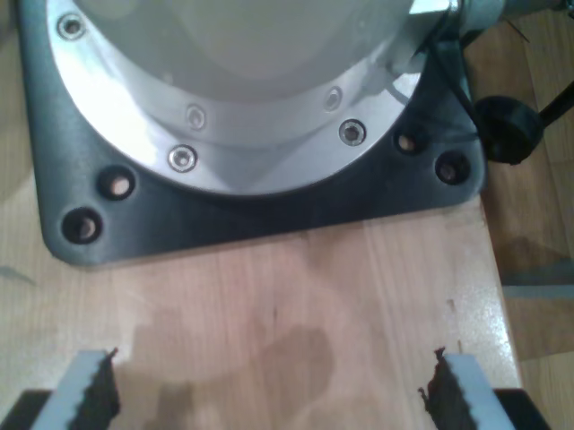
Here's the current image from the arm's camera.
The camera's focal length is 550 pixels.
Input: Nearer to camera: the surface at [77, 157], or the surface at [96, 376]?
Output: The surface at [96, 376]
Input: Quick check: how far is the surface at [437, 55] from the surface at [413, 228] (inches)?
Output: 2.4in
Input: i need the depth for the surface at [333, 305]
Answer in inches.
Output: 7.2in
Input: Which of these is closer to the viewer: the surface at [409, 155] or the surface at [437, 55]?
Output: The surface at [437, 55]
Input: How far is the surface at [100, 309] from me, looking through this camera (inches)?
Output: 7.0in
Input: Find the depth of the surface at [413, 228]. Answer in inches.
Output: 7.4in
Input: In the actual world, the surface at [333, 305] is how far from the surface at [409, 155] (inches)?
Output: 2.2in
